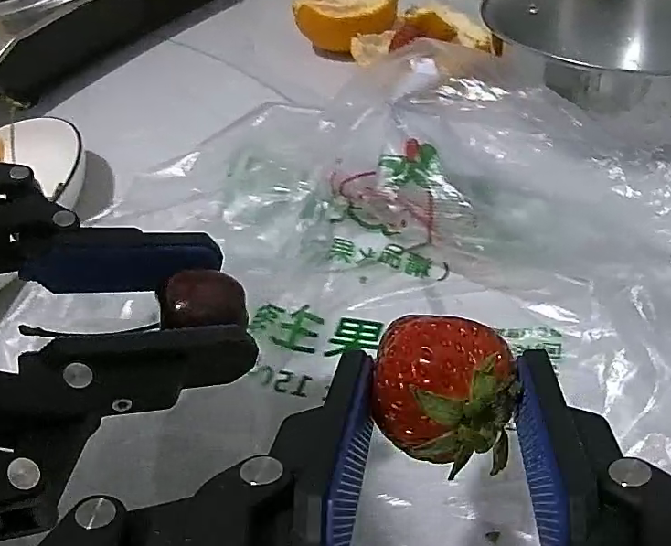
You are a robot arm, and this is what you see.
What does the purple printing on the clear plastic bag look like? The printing on the bag is not purple; it is mostly green with some red.
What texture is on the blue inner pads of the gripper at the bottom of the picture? Ridged
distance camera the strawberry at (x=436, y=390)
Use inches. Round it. Roughly 4 inches.
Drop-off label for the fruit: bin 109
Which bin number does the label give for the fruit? The label says the fruit goes in bin 109.
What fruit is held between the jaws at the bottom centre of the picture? Strawberry
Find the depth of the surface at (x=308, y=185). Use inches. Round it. Close to 10 inches.
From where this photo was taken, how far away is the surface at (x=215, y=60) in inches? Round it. 18 inches or so.
